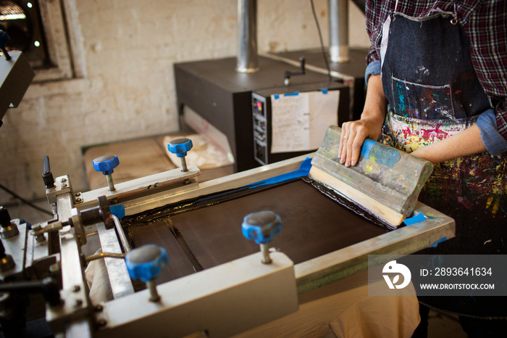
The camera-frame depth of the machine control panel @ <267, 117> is 7.1 ft.
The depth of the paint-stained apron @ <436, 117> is 5.2 ft.
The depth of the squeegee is 5.0 ft.
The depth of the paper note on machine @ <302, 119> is 7.3 ft.
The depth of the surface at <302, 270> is 4.1 ft.
